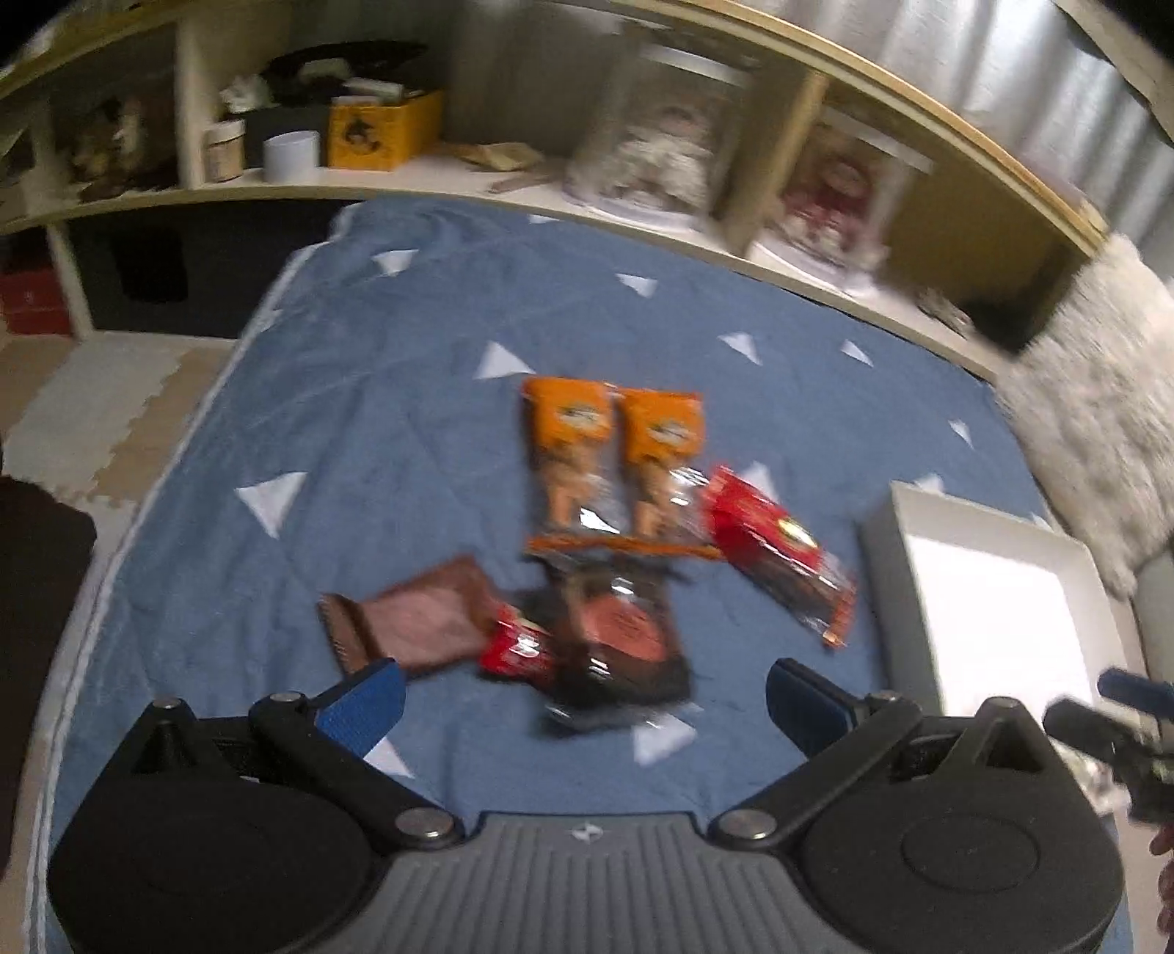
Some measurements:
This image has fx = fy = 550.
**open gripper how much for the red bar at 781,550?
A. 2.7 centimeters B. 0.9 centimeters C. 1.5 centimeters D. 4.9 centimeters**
D.

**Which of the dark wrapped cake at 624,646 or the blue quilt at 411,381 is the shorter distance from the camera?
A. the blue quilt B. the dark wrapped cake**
B.

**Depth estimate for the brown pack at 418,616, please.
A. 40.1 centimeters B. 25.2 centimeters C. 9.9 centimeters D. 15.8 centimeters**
B.

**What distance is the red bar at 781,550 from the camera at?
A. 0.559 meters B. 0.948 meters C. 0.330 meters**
C.

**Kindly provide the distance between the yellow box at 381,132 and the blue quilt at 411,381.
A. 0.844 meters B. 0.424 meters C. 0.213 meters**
B.

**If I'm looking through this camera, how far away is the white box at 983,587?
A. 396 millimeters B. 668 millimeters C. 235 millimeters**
A.

